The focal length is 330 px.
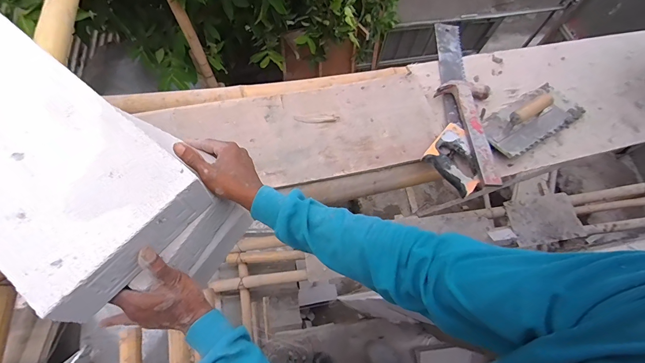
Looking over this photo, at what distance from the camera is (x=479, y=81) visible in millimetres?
769

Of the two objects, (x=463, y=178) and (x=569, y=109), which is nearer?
(x=463, y=178)

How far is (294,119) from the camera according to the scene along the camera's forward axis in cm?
69.6

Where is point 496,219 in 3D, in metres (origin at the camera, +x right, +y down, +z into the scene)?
(1.327, 0.288, 2.489)

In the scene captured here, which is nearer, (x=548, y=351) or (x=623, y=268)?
(x=623, y=268)

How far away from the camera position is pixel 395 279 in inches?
15.23

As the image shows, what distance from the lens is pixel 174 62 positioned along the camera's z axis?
2.317m

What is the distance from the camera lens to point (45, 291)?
0.322 m

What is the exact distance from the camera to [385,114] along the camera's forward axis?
70.4 cm

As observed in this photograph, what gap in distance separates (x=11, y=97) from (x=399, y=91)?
0.669 meters

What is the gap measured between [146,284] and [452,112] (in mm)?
644

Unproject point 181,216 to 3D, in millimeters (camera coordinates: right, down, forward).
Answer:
(-176, 43, 408)

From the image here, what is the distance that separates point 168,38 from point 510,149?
2.409m

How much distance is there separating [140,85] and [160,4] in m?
0.567

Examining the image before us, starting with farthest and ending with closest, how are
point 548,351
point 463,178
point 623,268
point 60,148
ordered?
point 463,178 → point 60,148 → point 548,351 → point 623,268

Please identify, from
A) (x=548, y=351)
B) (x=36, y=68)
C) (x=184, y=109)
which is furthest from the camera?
(x=184, y=109)

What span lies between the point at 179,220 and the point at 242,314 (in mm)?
2119

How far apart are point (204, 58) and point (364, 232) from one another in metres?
2.335

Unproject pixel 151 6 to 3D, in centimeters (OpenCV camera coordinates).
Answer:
(-112.9, -115.6, 216.3)

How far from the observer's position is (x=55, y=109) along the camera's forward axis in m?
0.421

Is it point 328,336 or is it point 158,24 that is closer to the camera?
point 328,336

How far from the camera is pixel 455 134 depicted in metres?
0.662

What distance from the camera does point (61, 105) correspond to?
42.3 cm
